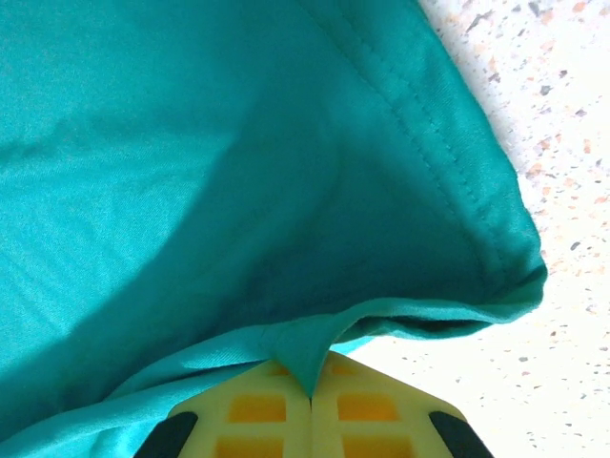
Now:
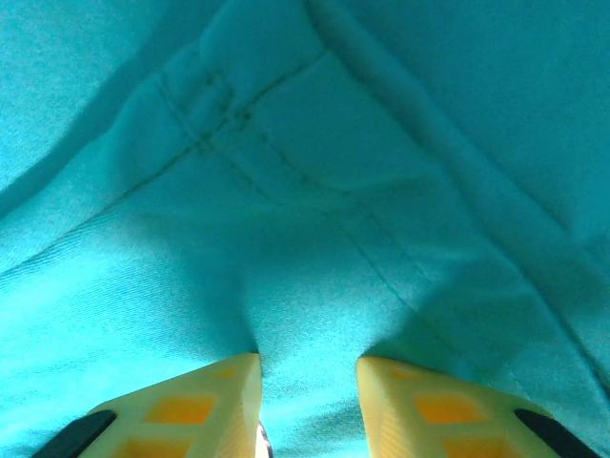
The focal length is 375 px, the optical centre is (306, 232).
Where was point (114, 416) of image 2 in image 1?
on the gripper
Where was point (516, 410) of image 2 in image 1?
on the gripper
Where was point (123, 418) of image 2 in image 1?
on the gripper
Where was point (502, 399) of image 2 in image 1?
on the gripper
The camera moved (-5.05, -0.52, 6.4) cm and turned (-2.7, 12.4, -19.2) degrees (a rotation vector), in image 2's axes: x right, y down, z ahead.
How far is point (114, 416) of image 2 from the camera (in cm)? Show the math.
Match in image 1: it moves with the camera, so can't triangulate
Estimated depth ~ 6.2 cm
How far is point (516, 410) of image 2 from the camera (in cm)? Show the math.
Match in image 1: it moves with the camera, so can't triangulate
Estimated depth ~ 6.2 cm
